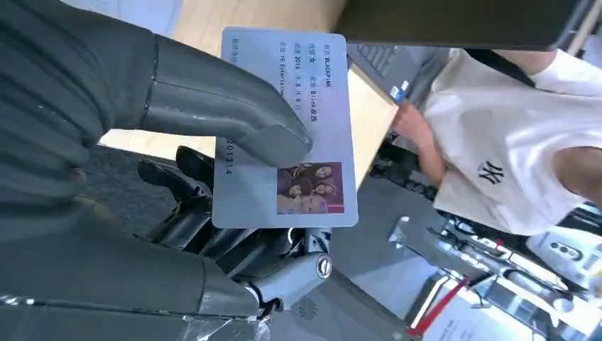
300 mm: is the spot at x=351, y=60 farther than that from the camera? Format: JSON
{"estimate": true}
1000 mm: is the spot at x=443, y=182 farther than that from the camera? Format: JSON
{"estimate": false}
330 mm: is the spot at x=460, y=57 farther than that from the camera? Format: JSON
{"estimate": true}
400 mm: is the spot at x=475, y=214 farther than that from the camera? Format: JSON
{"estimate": true}
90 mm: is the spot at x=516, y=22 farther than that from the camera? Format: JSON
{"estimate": true}
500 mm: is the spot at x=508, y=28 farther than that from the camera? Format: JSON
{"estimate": false}
